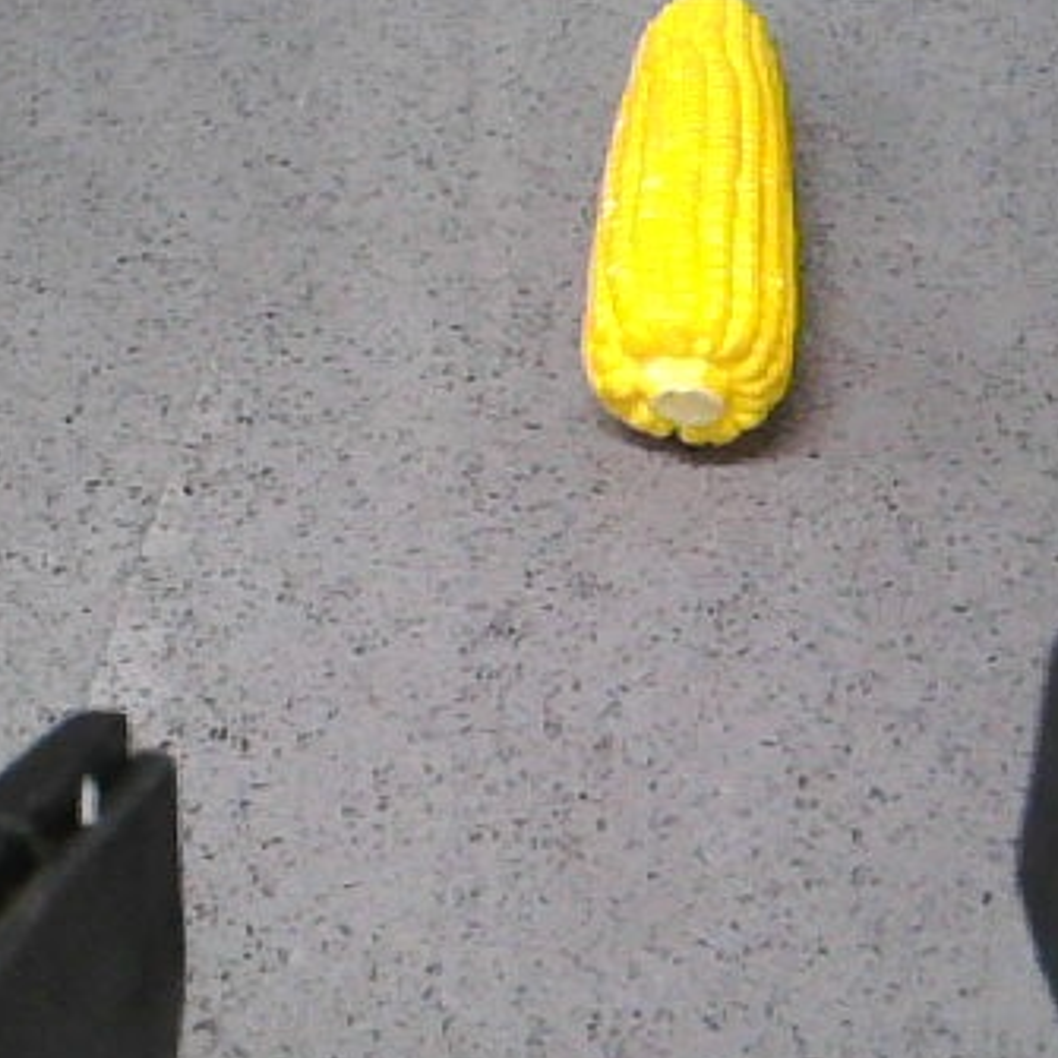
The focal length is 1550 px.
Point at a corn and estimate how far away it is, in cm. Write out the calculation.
Position in the image: (693, 238)
Opposite edges: (601, 208), (794, 208)
Size in the image = 794 - 601 = 193 px
Physical size ≈ 4.8 cm
Distance from the camera = focal length * physical size / size in the image = 1550 * 4.8 / 193 = 38.5 cm
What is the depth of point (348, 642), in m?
0.341
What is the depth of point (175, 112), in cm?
46.6
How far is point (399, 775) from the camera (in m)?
0.320
